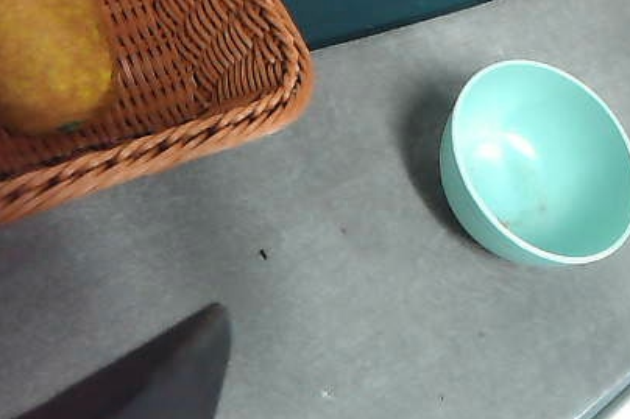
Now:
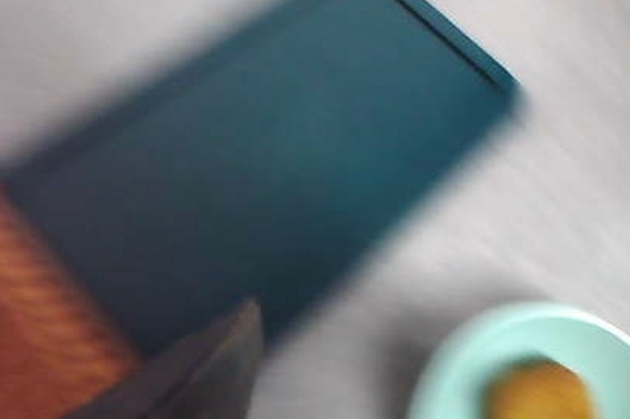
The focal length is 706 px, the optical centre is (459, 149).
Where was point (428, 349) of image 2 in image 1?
[444, 95]
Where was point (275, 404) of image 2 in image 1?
[326, 79]
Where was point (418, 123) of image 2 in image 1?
out of view
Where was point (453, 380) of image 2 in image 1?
[465, 111]
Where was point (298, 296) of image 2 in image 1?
[360, 17]
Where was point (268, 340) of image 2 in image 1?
[331, 35]
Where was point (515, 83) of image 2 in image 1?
out of view
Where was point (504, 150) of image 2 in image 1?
out of view
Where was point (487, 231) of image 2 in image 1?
[505, 40]
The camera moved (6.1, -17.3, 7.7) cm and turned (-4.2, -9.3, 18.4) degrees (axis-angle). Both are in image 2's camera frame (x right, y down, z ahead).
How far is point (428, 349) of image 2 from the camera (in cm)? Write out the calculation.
Match in image 1: (444, 95)
Lens distortion: small
With the camera's turn undone = (444, 95) rotated by (4.2, 9.3, -18.4) degrees = (533, 32)
Disparity in y = 32 - 349 = -317 px
Pixels from centre = 32 - 149 = -117 px
Depth = (focal length · move down - pixels from centre · move ahead) / disparity = (706 · (-17.3) - (-117) · 7.7) / (-317) = (-12213.8 - (-900.9)) / (-317) = -11312.9 / (-317) = 35.7 cm
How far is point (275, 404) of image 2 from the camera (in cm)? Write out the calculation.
Match in image 1: (326, 79)
Lens distortion: small
With the camera's turn undone = (326, 79) rotated by (4.2, 9.3, -18.4) degrees = (416, 56)
Disparity in y = 56 - 404 = -348 px
Pixels from centre = 56 - 149 = -93 px
Depth = (focal length · move down - pixels from centre · move ahead) / disparity = (706 · (-17.3) - (-93) · 7.7) / (-348) = (-12213.8 - (-716.1)) / (-348) = -11497.7 / (-348) = 33.0 cm
